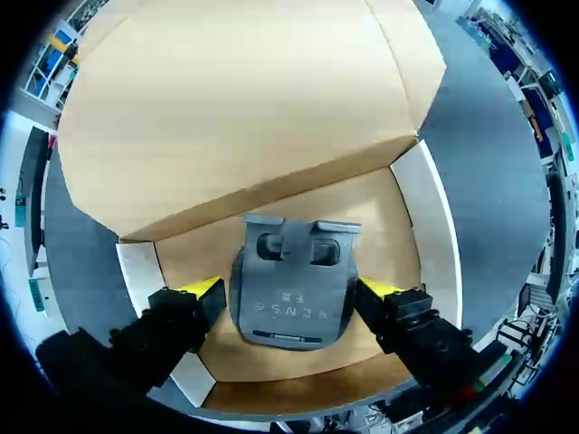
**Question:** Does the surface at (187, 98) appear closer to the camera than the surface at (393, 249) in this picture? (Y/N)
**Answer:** Y

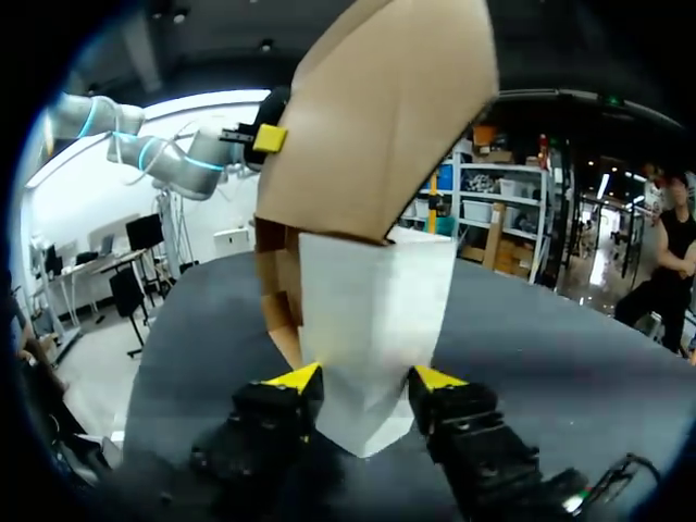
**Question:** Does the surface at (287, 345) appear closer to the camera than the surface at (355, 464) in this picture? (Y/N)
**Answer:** N

